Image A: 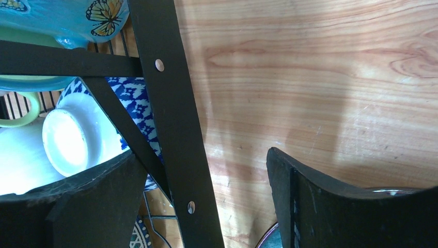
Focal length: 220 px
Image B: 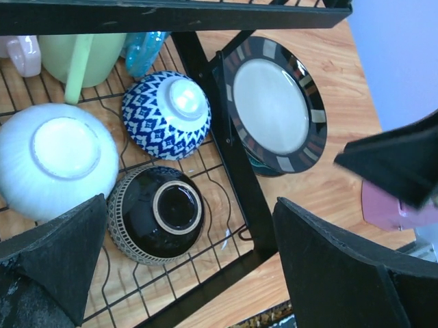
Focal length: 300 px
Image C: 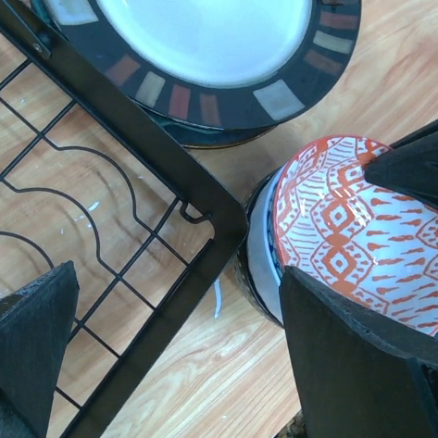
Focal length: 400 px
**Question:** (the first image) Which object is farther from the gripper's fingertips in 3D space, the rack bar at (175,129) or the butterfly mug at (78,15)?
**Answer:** butterfly mug

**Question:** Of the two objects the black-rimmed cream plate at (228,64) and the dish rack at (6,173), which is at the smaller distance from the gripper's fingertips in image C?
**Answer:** dish rack

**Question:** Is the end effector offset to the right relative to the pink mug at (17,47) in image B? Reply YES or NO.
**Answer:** YES.

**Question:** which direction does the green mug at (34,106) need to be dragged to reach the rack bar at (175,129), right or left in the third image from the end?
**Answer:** right

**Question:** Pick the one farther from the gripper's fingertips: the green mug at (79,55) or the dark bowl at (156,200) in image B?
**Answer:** green mug

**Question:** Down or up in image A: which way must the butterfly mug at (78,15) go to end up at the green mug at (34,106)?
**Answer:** down

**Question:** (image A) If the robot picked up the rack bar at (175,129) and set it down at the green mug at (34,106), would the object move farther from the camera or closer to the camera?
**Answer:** farther

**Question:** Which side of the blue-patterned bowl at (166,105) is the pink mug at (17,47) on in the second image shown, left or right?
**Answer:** left

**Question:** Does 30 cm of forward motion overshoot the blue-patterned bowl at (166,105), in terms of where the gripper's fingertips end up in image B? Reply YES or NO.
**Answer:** YES.

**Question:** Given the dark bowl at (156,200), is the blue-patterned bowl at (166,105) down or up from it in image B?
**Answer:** up

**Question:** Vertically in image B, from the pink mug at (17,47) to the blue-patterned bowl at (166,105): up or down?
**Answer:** down

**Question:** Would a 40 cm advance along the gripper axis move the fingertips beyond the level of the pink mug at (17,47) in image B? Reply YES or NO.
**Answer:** YES.

